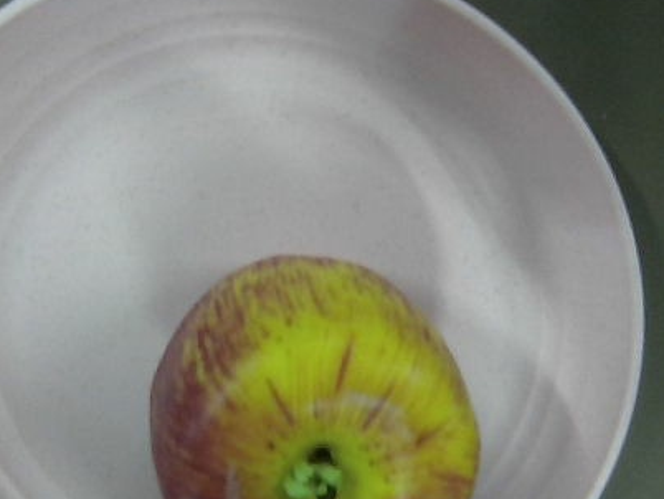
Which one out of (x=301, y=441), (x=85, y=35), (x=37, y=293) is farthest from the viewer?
(x=37, y=293)

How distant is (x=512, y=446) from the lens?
219 millimetres

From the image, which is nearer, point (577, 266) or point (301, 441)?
point (301, 441)

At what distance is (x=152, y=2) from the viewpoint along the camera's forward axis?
0.182 metres

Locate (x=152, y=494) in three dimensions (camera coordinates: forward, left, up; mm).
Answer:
(220, 52, -72)

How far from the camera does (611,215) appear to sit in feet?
0.637

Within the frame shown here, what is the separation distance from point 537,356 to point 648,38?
0.090 meters

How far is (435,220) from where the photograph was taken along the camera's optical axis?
0.209 meters

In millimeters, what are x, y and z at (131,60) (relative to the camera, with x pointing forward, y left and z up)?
(191, 50, 47)

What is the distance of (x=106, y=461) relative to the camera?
0.709ft

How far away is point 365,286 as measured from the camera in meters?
0.173

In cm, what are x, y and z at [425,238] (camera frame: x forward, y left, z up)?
(21.0, -2.6, 0.3)

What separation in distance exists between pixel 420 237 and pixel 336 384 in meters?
0.070

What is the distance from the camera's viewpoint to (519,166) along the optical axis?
7.83 inches

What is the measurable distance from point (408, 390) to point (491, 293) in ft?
0.224

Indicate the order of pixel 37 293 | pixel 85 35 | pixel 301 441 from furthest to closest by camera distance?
pixel 37 293 → pixel 85 35 → pixel 301 441

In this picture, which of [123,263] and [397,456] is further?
[123,263]

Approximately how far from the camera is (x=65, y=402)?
0.211 meters

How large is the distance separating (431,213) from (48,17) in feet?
0.351

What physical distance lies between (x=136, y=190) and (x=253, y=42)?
0.161ft

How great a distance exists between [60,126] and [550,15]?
0.427 ft

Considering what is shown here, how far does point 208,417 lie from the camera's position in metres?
0.156

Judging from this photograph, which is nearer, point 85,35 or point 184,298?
point 85,35
